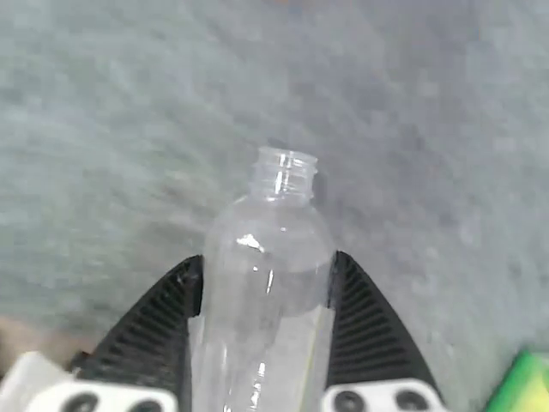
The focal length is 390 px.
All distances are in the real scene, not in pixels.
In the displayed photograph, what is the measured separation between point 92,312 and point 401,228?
0.17m

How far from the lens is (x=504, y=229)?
0.24m

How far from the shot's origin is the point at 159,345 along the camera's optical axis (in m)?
0.09

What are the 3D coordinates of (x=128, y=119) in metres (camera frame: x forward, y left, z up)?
(0.181, 0.072, 0.041)

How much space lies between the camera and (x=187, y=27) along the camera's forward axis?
0.18m

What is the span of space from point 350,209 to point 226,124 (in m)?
0.08

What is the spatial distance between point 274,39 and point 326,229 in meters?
0.10

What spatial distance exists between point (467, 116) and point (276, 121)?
4.27 inches

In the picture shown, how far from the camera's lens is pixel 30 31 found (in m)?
0.17

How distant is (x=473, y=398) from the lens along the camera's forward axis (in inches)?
10.54

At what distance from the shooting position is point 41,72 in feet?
0.56

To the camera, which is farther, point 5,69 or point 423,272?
point 423,272

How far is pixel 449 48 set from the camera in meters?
0.21

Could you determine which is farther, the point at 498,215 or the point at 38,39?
the point at 498,215

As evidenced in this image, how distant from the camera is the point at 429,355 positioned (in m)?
0.25

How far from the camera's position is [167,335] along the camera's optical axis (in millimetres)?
93

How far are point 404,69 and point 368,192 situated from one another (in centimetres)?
6.7

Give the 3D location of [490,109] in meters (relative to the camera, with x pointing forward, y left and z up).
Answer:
(0.218, -0.117, 0.055)

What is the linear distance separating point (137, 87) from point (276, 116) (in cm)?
6.6

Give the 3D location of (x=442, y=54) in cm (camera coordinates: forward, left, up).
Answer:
(20.6, -8.5, 8.1)
